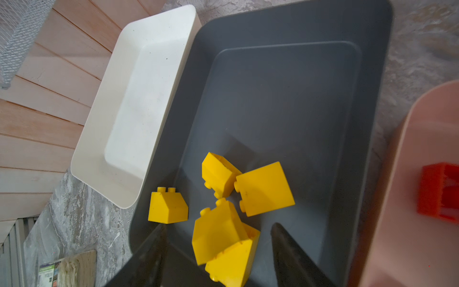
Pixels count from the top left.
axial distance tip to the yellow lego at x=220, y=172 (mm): 61
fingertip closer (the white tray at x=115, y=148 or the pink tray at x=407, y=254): pink tray
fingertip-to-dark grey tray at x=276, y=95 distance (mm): 145
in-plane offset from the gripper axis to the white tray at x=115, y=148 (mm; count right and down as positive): [-183, 56]
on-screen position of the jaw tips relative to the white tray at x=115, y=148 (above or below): below
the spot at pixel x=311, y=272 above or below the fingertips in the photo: below
